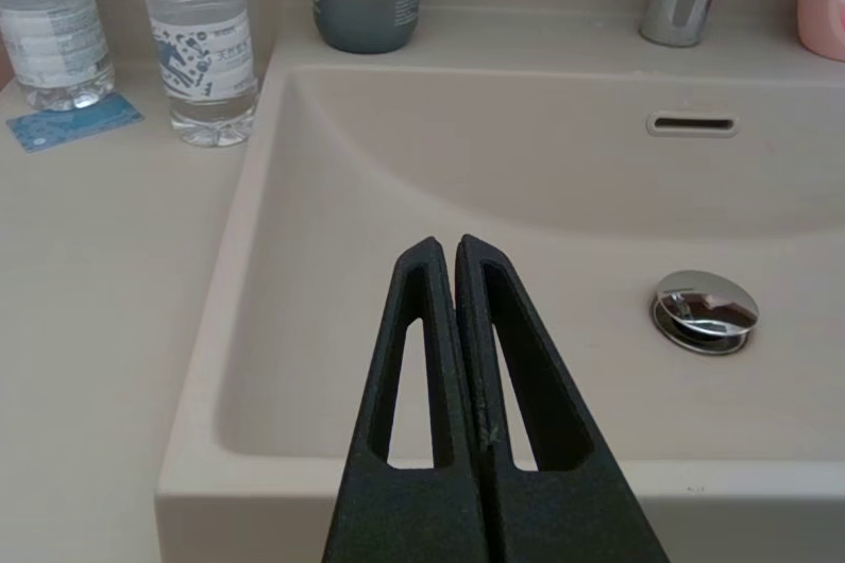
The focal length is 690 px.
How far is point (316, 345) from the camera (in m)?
0.355
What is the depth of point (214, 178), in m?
0.446
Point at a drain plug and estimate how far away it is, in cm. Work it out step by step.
Location: (706, 312)
Edge pixels: (656, 289), (749, 335)
Size in the image = √((749 − 656)² + (335 − 289)²) = 104 px
Physical size ≈ 6.4 cm
Distance from the camera = focal length × physical size / size in the image = 690 × 6.4 / 104 = 42.5 cm
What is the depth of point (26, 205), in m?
0.414
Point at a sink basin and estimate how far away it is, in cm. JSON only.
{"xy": [838, 432], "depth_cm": 39.1}
